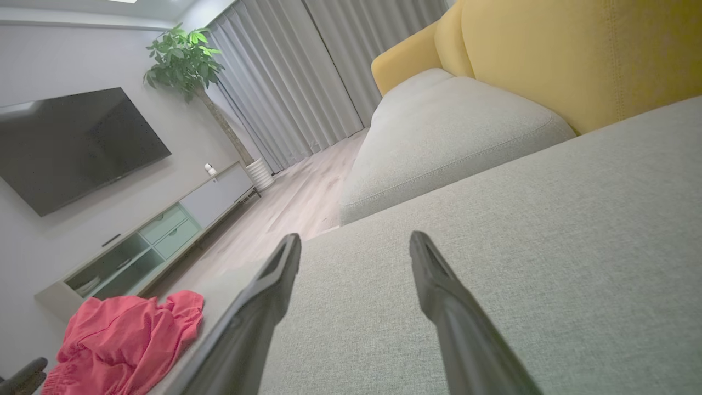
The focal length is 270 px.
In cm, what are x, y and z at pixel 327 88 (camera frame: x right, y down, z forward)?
(-31.9, -174.7, 356.8)

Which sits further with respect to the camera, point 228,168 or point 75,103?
point 228,168

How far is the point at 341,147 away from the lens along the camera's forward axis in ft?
11.02

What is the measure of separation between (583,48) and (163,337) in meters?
0.81

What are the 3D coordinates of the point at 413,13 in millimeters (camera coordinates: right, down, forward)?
(720, -2365, 3043)

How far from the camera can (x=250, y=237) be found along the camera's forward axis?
2085mm

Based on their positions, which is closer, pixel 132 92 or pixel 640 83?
pixel 640 83

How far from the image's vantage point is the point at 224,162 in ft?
11.26

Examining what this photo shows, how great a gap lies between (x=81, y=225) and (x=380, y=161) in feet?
7.85

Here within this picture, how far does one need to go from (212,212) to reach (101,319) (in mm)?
2361

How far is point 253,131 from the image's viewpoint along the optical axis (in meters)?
4.04

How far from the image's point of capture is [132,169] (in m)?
2.30

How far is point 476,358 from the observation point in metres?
0.06

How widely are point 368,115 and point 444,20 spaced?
6.851 feet

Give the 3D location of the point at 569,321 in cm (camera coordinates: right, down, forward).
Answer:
(14.4, 6.7, 17.4)

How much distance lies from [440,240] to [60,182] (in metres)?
2.62

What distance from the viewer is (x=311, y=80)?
355.6cm

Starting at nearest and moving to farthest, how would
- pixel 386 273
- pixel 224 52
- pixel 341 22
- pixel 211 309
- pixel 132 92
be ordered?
pixel 386 273 < pixel 211 309 < pixel 132 92 < pixel 341 22 < pixel 224 52

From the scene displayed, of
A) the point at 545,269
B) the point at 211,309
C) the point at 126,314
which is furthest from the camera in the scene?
the point at 211,309

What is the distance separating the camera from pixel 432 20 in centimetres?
305.0

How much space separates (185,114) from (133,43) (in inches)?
33.19

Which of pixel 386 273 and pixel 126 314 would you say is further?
pixel 126 314

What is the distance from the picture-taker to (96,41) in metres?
2.41
